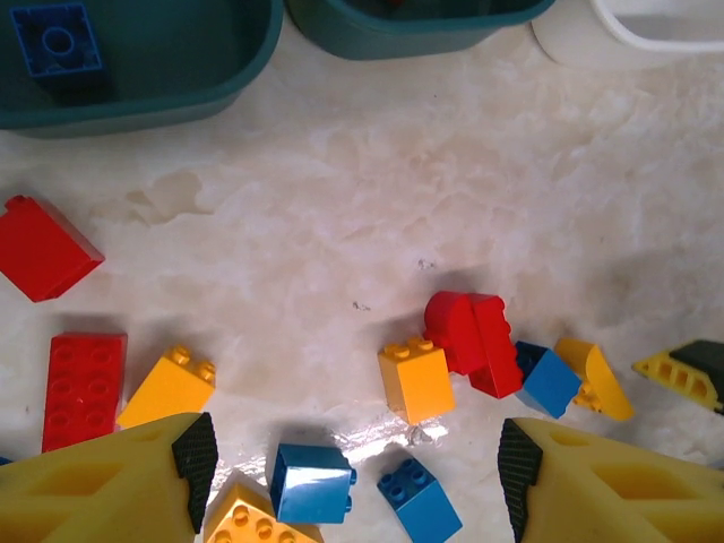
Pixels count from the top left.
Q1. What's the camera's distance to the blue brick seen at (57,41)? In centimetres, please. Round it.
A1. 21 cm

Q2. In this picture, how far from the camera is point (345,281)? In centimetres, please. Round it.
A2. 28 cm

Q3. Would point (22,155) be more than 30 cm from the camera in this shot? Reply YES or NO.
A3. NO

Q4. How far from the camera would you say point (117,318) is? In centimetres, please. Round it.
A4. 24 cm

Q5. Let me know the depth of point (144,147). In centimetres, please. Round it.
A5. 24 cm

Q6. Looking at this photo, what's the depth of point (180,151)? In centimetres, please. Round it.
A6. 25 cm

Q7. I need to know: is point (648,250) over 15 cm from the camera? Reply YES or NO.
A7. YES

